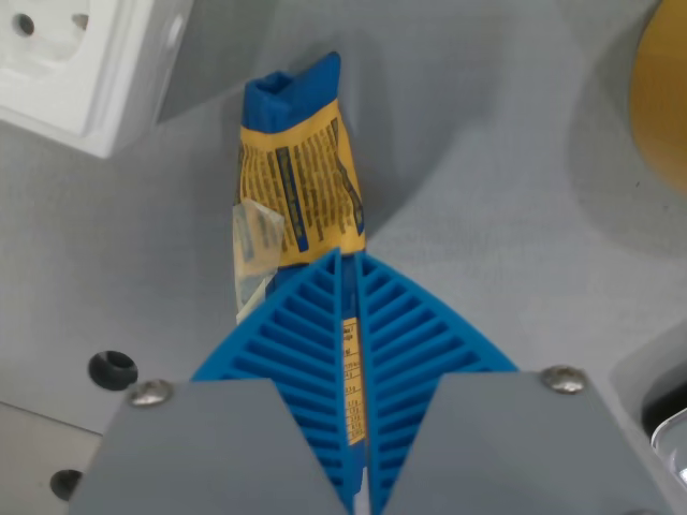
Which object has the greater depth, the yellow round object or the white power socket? yellow round object
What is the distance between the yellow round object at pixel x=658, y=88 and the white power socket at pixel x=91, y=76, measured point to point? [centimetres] 15.1
